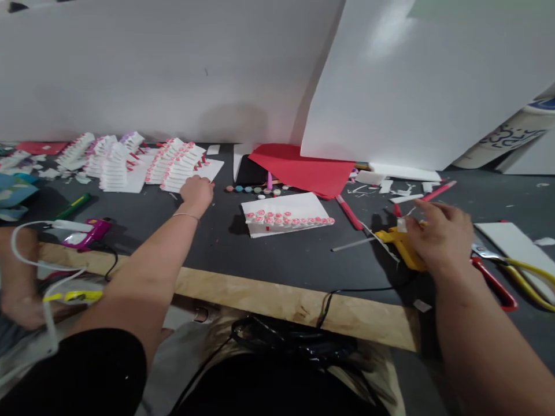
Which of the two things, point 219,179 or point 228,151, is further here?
point 228,151

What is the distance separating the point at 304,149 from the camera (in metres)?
0.514

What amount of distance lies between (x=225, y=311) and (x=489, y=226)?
64.1 cm

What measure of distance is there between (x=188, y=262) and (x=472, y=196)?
67.3 cm

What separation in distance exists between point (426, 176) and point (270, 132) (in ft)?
1.472

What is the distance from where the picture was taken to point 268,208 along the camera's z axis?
15.25 inches

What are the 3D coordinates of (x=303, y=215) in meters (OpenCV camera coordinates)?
(0.053, 0.021, 0.400)

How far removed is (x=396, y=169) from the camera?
1.716 ft

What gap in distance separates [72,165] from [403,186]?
1079mm

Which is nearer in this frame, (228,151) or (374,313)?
(374,313)

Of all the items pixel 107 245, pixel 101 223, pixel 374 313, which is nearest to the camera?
pixel 374 313

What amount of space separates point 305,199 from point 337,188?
0.335 ft

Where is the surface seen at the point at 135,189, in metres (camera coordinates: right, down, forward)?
(-0.436, -0.075, 0.499)

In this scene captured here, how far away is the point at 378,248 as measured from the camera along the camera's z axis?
399 millimetres

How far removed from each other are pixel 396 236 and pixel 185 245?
0.405m

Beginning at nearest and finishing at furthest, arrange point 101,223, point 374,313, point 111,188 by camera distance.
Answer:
point 374,313 → point 101,223 → point 111,188

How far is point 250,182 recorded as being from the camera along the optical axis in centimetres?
50.2

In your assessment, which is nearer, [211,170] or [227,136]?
[211,170]

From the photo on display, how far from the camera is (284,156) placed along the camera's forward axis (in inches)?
22.12

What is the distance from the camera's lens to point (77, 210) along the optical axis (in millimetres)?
444

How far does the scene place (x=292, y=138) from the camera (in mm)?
607

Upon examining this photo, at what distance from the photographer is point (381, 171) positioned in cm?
52.5

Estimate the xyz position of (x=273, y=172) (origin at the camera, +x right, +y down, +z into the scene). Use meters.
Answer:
(-0.014, -0.134, 0.520)
